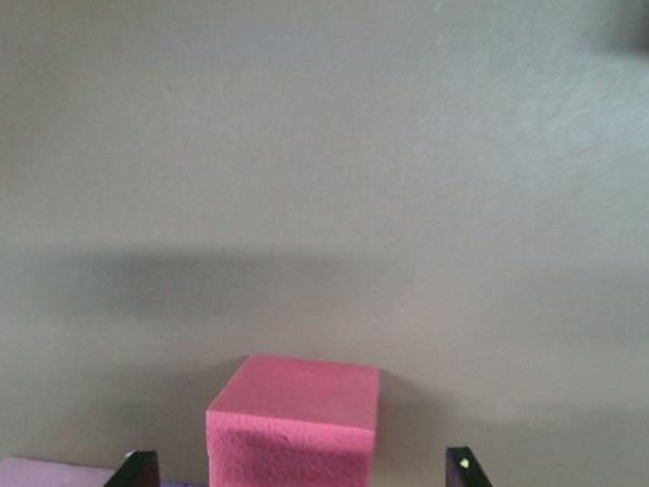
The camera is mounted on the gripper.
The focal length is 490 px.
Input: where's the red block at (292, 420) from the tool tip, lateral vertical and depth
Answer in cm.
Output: 0.4 to the left, 1.2 up, 0.1 back
